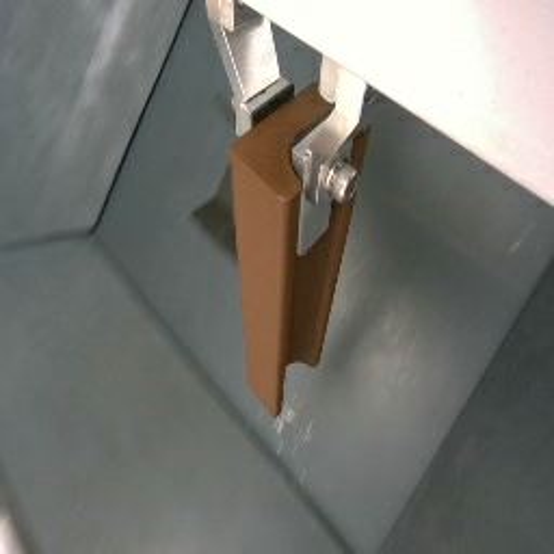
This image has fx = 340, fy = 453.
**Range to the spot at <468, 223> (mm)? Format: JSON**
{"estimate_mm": 320}

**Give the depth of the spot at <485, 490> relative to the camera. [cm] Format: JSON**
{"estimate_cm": 26.3}

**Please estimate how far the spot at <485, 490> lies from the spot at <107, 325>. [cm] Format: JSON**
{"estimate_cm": 42.9}

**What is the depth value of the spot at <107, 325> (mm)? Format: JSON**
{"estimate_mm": 440}

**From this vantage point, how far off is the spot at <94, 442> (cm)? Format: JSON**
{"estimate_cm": 36.5}

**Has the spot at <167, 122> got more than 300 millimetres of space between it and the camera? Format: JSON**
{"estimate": true}

